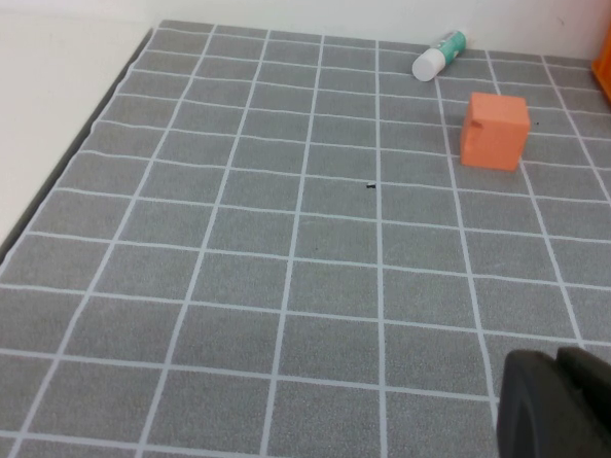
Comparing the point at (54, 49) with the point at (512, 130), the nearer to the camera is the point at (512, 130).
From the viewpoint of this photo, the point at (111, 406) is 27.5 centimetres away.
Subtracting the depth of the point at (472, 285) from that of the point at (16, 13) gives 25.8 centimetres.
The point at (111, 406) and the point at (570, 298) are 24.1 centimetres apart.
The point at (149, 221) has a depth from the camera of 37.5 centimetres.
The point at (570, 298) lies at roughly 33.9 centimetres from the camera.
